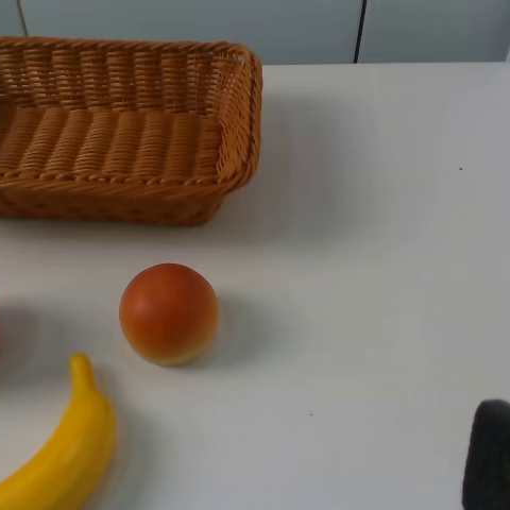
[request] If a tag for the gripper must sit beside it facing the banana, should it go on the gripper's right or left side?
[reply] left
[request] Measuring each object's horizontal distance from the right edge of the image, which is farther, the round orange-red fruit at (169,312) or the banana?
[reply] the banana
